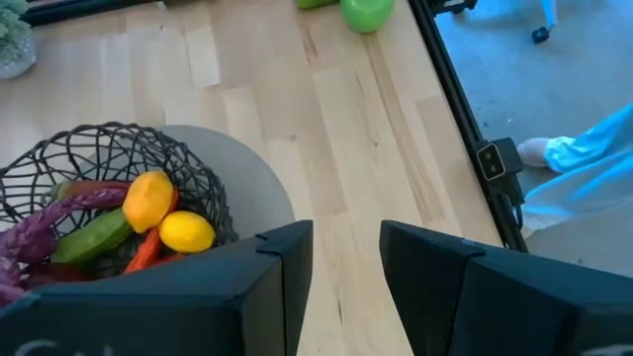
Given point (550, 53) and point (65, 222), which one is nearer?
point (65, 222)

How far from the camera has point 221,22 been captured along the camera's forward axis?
531 millimetres

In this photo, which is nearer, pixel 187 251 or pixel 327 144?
pixel 187 251

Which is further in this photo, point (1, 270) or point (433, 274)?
point (1, 270)

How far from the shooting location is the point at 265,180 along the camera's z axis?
0.454 m

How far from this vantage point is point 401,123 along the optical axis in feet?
1.546

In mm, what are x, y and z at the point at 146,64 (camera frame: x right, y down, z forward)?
(-278, -186, 512)

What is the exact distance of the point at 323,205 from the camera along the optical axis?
0.442 metres

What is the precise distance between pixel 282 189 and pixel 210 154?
0.120 m

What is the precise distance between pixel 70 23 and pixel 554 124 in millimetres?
1512

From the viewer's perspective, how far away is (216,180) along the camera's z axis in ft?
1.192

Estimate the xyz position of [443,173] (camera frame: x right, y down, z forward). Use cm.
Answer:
(17.5, -0.9, 44.9)

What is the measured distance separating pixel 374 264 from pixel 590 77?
1445 mm

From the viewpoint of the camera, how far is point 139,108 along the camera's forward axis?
1.613 ft

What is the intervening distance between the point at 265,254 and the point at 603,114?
165.3 centimetres

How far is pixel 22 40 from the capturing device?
0.483 m

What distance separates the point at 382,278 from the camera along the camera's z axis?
0.414 meters

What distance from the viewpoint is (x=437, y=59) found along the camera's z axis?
0.497m

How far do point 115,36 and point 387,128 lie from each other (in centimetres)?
47.4

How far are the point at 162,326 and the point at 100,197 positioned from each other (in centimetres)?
42.9

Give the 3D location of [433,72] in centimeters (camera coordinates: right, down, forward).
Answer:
(17.7, -16.6, 49.3)

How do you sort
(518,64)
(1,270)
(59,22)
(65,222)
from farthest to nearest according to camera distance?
(518,64)
(59,22)
(65,222)
(1,270)

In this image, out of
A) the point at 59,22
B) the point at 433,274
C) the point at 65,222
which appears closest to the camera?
the point at 433,274
